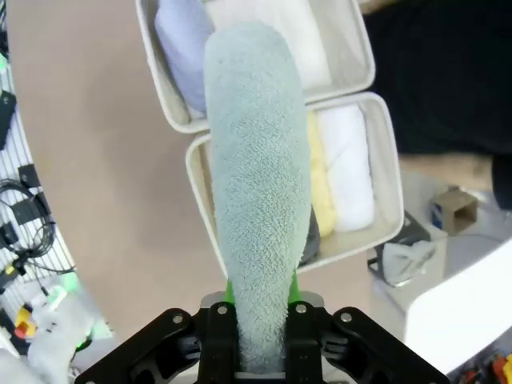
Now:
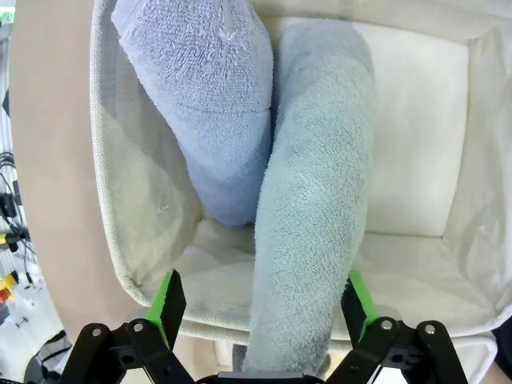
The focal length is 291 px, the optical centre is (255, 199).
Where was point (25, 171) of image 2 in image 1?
[43, 157]
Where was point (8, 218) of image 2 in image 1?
[11, 246]
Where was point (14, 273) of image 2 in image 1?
[25, 305]
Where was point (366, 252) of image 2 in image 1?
hidden
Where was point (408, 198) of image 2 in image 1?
[301, 70]
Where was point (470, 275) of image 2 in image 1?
[350, 84]
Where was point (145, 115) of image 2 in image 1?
[159, 51]
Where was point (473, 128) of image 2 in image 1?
[320, 22]
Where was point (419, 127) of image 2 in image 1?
[292, 33]
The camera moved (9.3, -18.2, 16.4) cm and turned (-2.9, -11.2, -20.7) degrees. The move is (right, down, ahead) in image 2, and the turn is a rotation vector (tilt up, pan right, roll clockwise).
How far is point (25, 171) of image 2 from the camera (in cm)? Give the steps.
Same point in image 1: (43, 157)
Lens distortion: too large to triangulate
Estimated depth ~ 33.7 cm
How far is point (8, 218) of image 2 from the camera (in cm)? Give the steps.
Same point in image 1: (11, 246)
Lens distortion: too large to triangulate
Estimated depth ~ 56.3 cm
